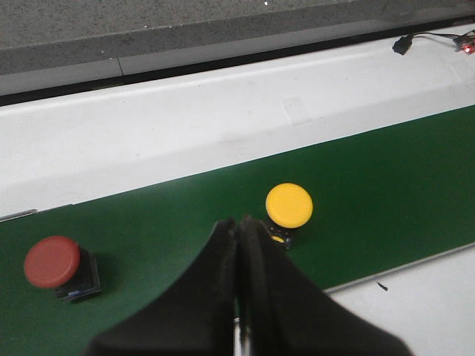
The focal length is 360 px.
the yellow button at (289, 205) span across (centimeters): 3.8
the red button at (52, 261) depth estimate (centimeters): 26.6
